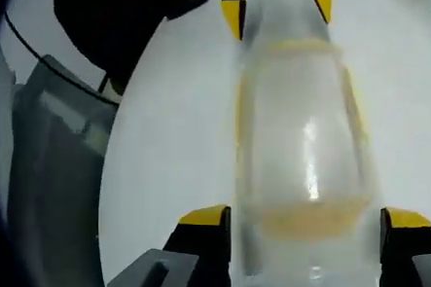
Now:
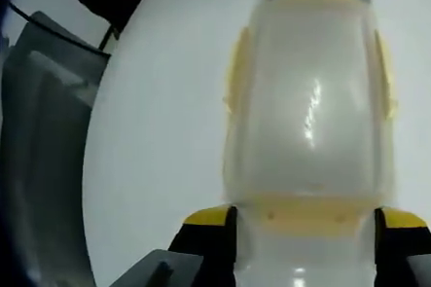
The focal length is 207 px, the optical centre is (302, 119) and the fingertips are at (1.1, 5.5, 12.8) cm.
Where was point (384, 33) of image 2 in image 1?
[352, 67]
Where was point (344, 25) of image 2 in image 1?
[320, 69]
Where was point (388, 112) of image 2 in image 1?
[361, 130]
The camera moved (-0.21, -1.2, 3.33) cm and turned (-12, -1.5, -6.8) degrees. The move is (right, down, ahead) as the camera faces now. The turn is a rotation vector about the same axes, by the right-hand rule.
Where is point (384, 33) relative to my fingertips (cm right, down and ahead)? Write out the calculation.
Match in image 1: (352, 67)
Lens distortion: too large to triangulate
Estimated depth ≈ 16.3 cm
Right of the camera ≈ 7.4 cm
Down from the camera ≈ -7.7 cm
From the fingertips = (right, down, depth) - fingertips = (7.4, -7.7, 16.3) - (1.1, 5.5, 12.8) = (6.3, -13.2, 3.5) cm
Between the fingers? no
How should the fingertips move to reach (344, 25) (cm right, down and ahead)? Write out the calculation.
Match in image 1: (320, 69)
Lens distortion: too large to triangulate
Estimated depth ≈ 16.6 cm
Right of the camera ≈ 3.7 cm
Down from the camera ≈ -8.2 cm
From the fingertips = (right, down, depth) - fingertips = (3.7, -8.2, 16.6) - (1.1, 5.5, 12.8) = (2.6, -13.7, 3.8) cm
Between the fingers? no
